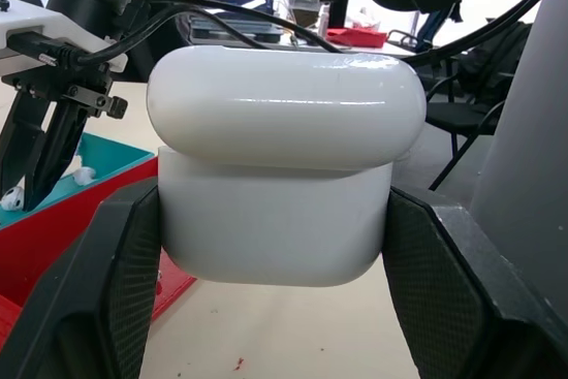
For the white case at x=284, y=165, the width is 5 centimetres.
